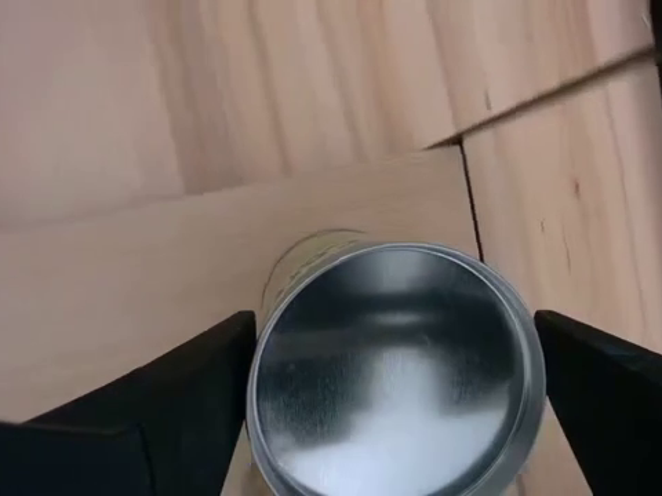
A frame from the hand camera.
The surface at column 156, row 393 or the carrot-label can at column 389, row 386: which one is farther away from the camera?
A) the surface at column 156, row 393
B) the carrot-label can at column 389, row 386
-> B) the carrot-label can at column 389, row 386
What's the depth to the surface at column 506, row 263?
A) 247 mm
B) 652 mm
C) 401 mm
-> A) 247 mm
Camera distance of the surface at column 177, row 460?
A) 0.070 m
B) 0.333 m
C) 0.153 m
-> A) 0.070 m
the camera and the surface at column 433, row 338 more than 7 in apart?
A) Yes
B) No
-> B) No
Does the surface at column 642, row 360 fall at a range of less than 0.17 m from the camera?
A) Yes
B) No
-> A) Yes
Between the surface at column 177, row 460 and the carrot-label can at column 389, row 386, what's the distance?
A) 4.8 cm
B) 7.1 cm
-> A) 4.8 cm
